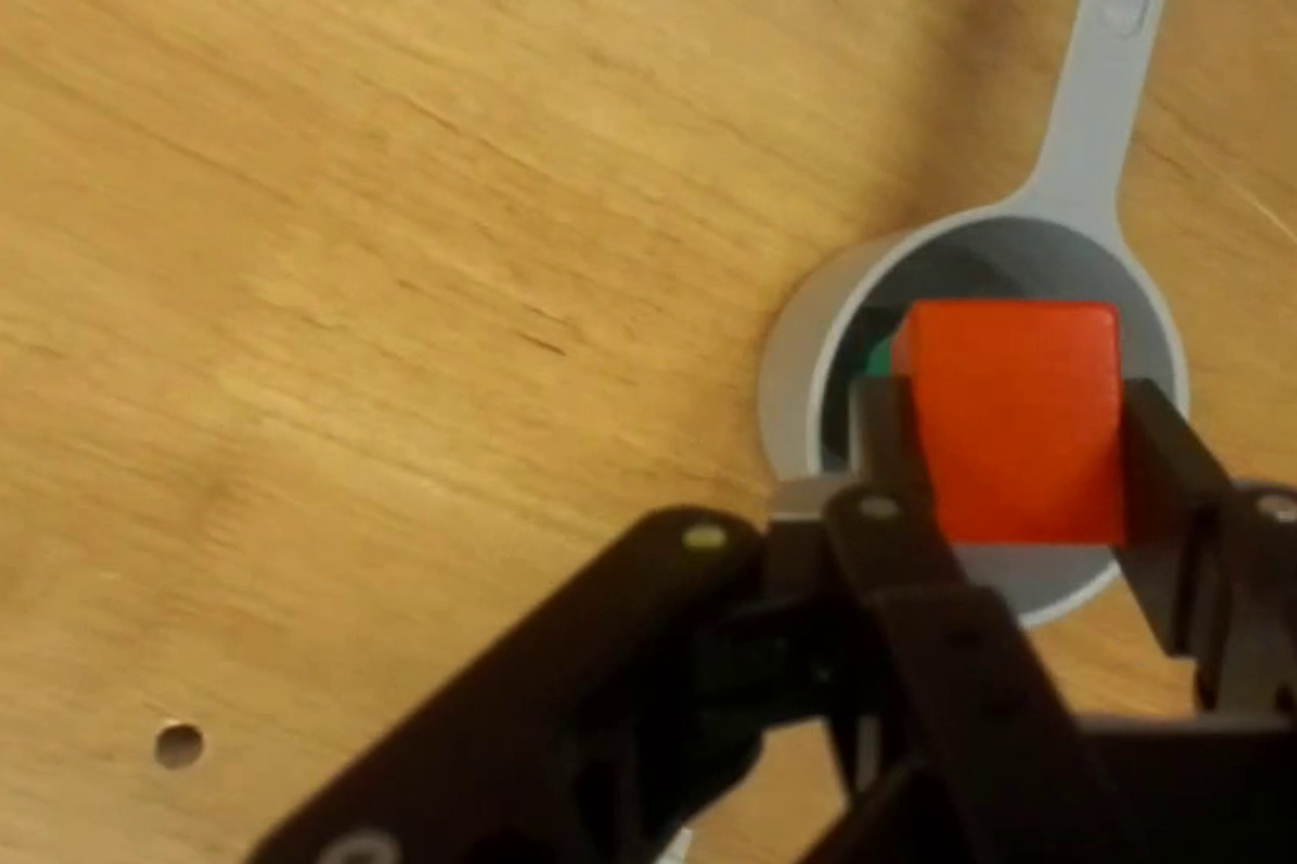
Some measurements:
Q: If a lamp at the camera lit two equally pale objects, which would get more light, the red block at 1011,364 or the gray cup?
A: the red block
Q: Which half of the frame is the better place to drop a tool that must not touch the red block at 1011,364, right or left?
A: left
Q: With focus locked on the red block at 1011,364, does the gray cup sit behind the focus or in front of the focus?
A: behind the focus
